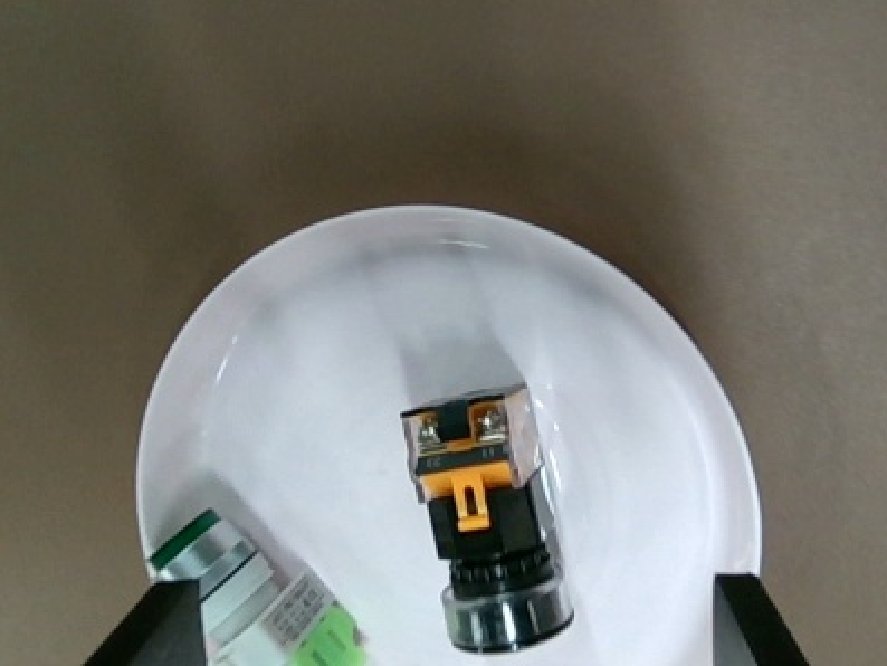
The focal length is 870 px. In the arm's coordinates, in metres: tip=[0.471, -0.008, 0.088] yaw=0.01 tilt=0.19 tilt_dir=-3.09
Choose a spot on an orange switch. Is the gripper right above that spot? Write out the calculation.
Orange switch: at (481, 508)
Spot straight below the gripper: (517, 473)
Gap right in the picture: about -0.009 m
Gap up in the picture: about -0.009 m
Picture right, in the arm's axes = (cos(yaw), sin(yaw)) = (cos(0.01), sin(0.01)) = (1.000, 0.010)
Picture up, in the arm's axes = (-sin(yaw), cos(yaw)) = (-0.010, 1.000)
Move = gap right * picture right + gap up * picture up = -0.009 * (1.000, 0.010) + (-0.009) * (-0.010, 1.000) = (-0.009, -0.009) m
Goal = tip + move = (0.471, -0.008) + (-0.009, -0.009) = (0.462, -0.017) m
Distance to move = sqrt((-0.009)^2 + (-0.009)^2) = 0.013 m
Lined up (within 0.02 m)? 0.013 < 0.02, so yes
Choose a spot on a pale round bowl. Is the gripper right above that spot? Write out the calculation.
Pale round bowl: at (354, 343)
Spot straight below the gripper: (517, 473)
Gap right in the picture: about -0.056 m
Gap up in the picture: about 0.029 m
Picture right, in the arm's axes = (cos(yaw), sin(yaw)) = (cos(0.01), sin(0.01)) = (1.000, 0.010)
Picture up, in the arm's axes = (-sin(yaw), cos(yaw)) = (-0.010, 1.000)
Move = gap right * picture right + gap up * picture up = -0.056 * (1.000, 0.010) + 0.029 * (-0.010, 1.000) = (-0.056, 0.028) m
Goal = tip + move = (0.471, -0.008) + (-0.056, 0.028) = (0.415, 0.020) m
Distance to move = sqrt((-0.056)^2 + 0.028^2) = 0.063 m
Lined up (within 0.02 m)? 0.063 >= 0.02, so no
